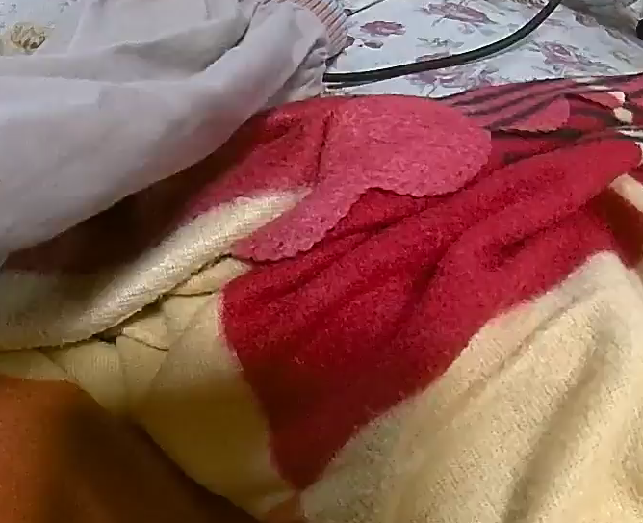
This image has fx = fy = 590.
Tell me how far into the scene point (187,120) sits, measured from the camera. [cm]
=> 11.7 centimeters
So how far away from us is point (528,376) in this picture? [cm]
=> 10.8 centimeters
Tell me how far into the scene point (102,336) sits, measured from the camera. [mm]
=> 147 millimeters
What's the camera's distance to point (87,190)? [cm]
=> 9.6 centimeters
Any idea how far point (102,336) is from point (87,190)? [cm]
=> 6.4 centimeters
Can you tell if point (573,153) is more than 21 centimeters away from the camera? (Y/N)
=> N
